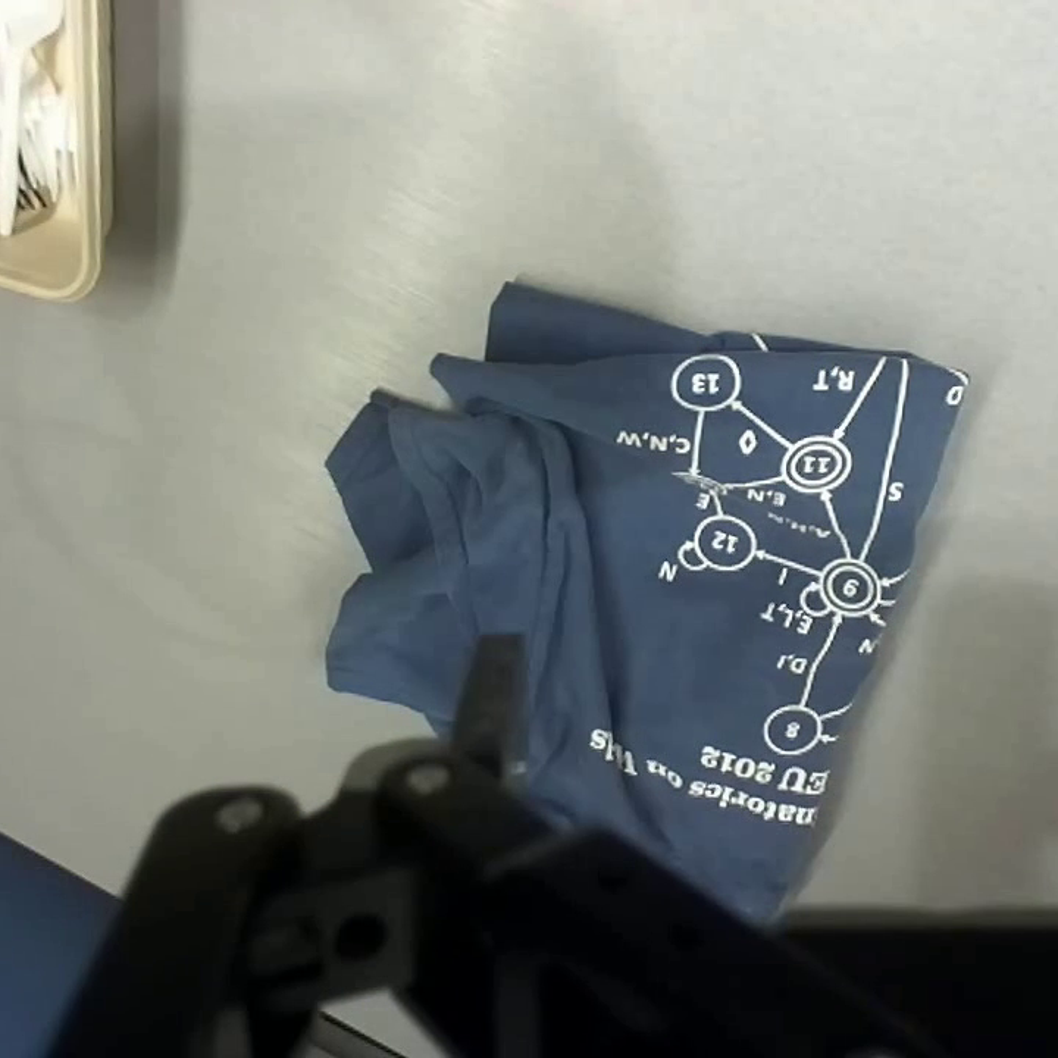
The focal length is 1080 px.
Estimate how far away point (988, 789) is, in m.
0.550
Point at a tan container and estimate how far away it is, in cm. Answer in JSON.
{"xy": [41, 262], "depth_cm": 51.3}
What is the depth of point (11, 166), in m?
0.505
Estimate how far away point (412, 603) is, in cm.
54.3
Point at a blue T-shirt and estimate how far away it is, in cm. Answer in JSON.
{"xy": [654, 501], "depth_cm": 49.2}
